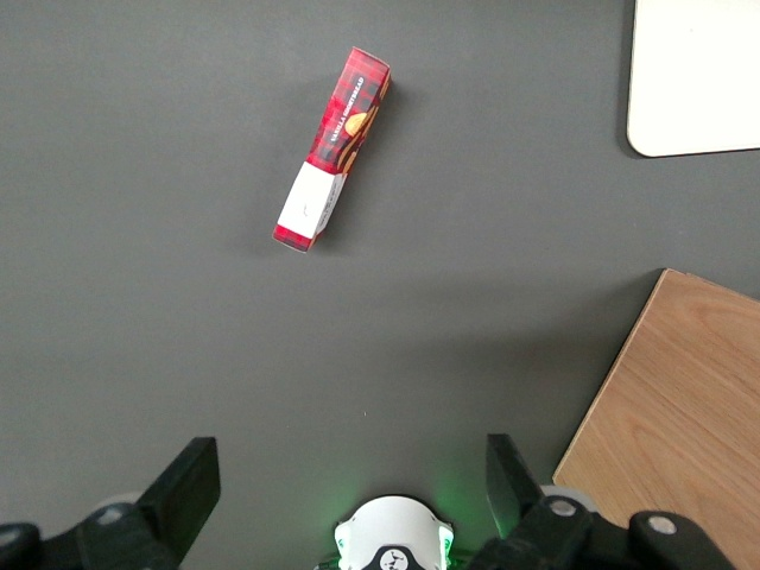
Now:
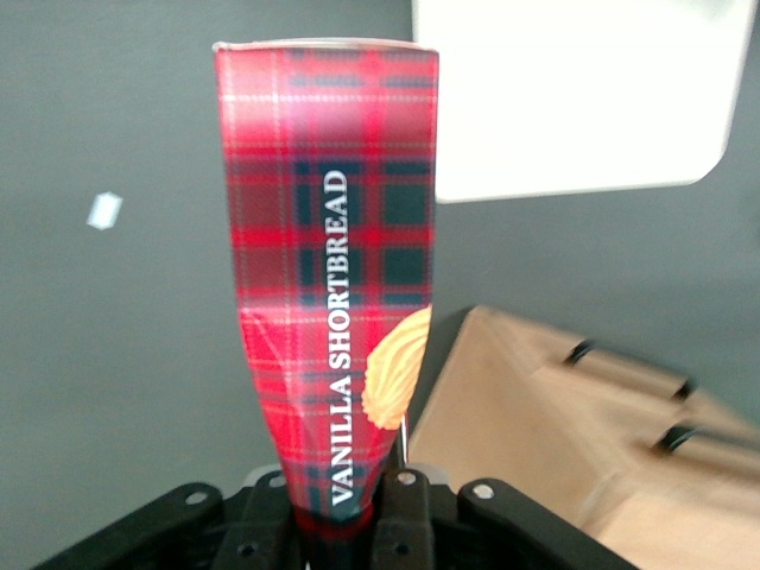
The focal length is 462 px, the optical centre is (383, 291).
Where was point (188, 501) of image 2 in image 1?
on the gripper
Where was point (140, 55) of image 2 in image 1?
[392, 21]
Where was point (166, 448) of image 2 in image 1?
[359, 395]
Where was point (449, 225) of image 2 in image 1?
[654, 179]
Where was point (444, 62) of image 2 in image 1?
[667, 15]
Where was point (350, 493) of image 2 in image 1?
moved
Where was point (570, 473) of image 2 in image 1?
out of view
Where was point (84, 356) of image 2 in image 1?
[302, 299]
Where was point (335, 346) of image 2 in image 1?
out of view
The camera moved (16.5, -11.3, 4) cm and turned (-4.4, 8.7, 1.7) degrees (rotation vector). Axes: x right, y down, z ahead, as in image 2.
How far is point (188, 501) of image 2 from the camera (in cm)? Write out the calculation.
In image 1: it moves with the camera, so can't triangulate
Depth by eye ~ 10.7 cm
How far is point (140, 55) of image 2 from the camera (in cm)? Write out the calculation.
In image 1: (392, 21)
Lens distortion: small
Without the rotation = (392, 21) rotated by (4.4, -8.7, -1.7) degrees = (311, -31)
Disparity in x = 311 - 140 = 171 px
Pixels from centre = 311 - 383 = -72 px
Depth = (focal length * move right - pixels from centre * move ahead) / disparity = (462 * 16.5 - (-72) * 4) / 171 = (7623 - (-288)) / 171 = 7911 / 171 = 46.3 cm
